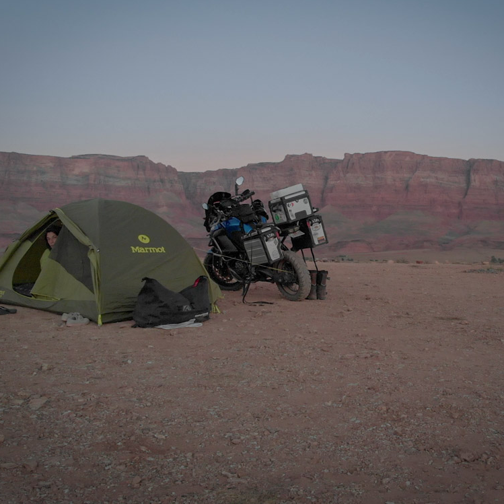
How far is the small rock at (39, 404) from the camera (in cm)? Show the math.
Endpoints: (28, 405), (47, 401)
Real size ≈ 14.5 cm
Size in the image = √((47 − 28)² + (405 − 401)²) = 19 px
Focal length ≈ 500 px
Distance = focal length × real size / size in the image = 500 × 14.5 / 19 = 381.6 cm
